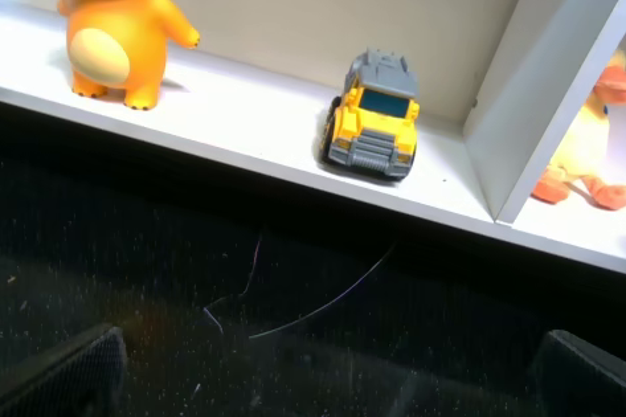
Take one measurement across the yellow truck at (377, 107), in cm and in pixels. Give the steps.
Physical size ≈ 7.9 cm
Opposite edges: (362, 169), (391, 54)
Size in the image = √((391 − 362)² + (169 − 54)²) = 119 px
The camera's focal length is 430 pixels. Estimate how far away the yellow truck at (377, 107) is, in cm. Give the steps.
Distance from the camera = focal length × physical size ÷ size in the image = 430 × 7.9 ÷ 119 = 28.5 cm
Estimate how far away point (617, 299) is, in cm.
41.4
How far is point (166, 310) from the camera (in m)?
0.291
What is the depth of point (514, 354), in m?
0.329
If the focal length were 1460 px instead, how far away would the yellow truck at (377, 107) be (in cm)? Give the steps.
Distance from the camera = focal length × physical size ÷ size in the image = 1460 × 7.9 ÷ 119 = 96.9 cm
